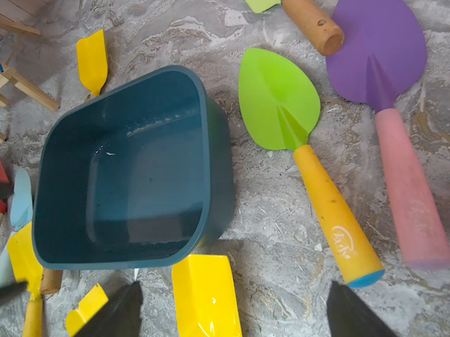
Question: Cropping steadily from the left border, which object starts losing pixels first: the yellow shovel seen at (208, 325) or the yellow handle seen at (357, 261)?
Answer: the yellow shovel

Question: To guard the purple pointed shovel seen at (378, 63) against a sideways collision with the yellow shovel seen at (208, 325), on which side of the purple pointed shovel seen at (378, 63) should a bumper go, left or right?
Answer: left

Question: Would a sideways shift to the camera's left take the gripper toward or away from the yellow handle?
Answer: away from

